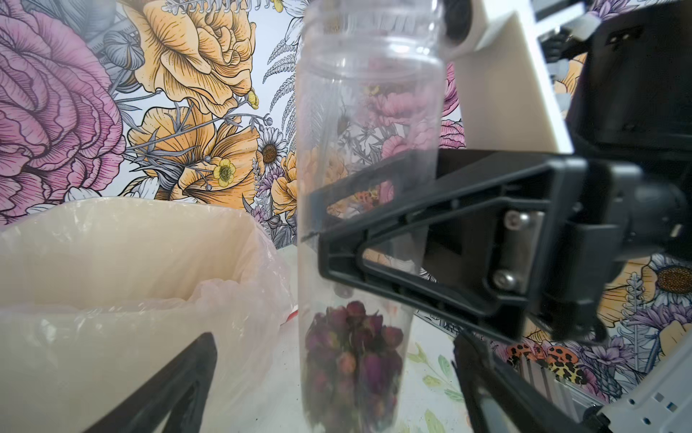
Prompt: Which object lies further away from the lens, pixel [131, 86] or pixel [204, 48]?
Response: Depth comparison of pixel [131, 86] and pixel [204, 48]: the farther is pixel [204, 48].

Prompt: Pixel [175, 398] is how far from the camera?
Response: The scene depth at pixel [175, 398] is 7.3 cm.

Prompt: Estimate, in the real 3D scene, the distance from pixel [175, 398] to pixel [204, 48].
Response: The real-world distance between pixel [175, 398] and pixel [204, 48] is approximately 58.5 cm.

